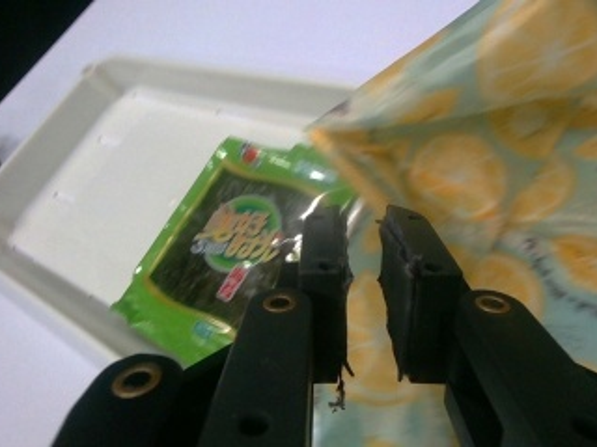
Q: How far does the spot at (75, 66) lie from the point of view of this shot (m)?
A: 0.494 metres
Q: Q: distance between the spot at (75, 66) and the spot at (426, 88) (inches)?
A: 19.2 inches
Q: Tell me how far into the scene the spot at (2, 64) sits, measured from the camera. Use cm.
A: 60.8 centimetres
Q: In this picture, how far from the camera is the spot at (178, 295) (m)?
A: 0.256 metres
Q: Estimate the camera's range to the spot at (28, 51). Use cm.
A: 60.8 centimetres
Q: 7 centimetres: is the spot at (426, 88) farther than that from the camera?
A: yes
